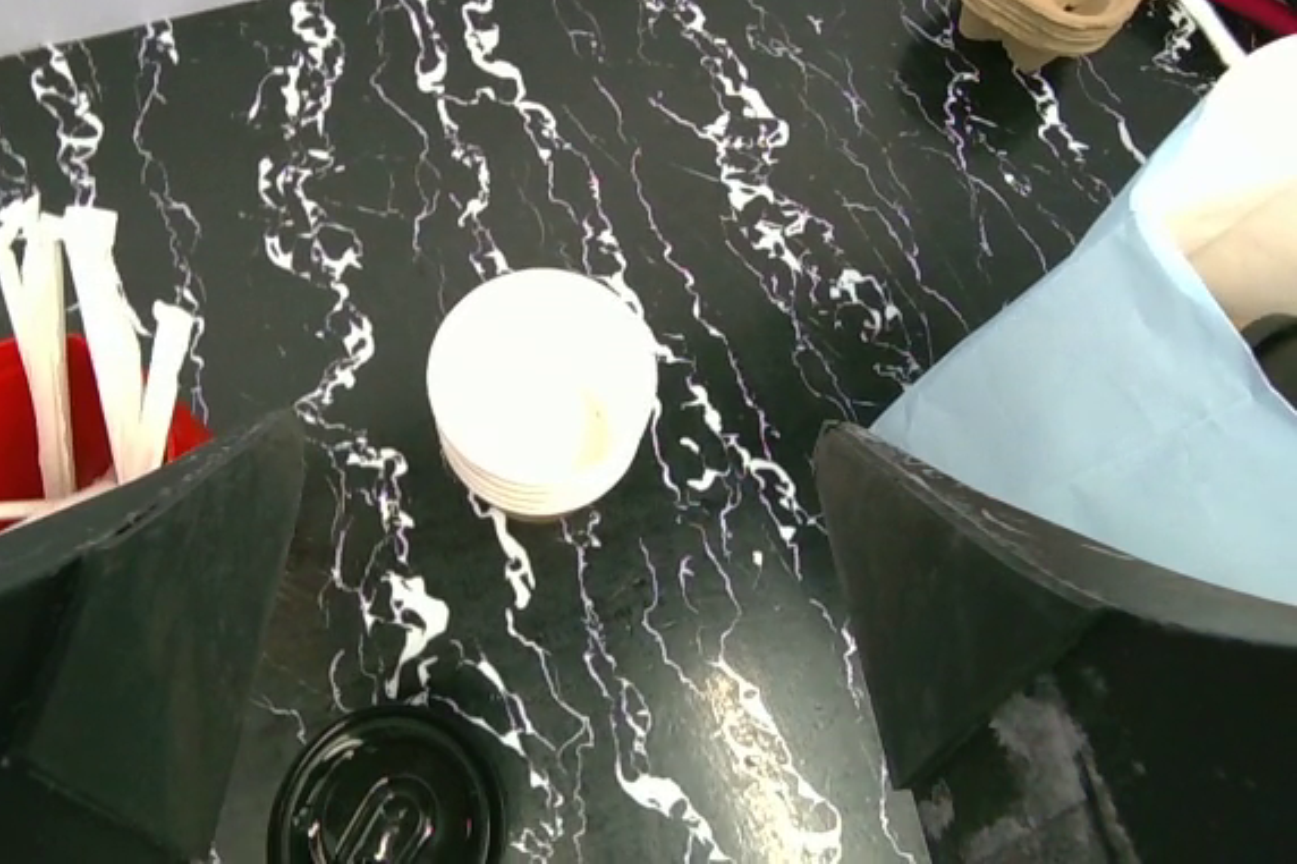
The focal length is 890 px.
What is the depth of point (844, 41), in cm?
59.5
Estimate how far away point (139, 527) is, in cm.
9.2
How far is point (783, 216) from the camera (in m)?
0.54
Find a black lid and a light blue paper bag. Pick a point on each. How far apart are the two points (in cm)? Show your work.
Black lid: pixel (386, 790), depth ≈ 34.5 cm
Light blue paper bag: pixel (1112, 409), depth ≈ 28.0 cm
Gap across the image ≈ 29.1 cm
Depth gap = 34.5 - 28.0 = 6.5 cm
Total distance = √(gap across the image² + depth gap²) = √(29.1² + 6.5²) = 29.8 cm
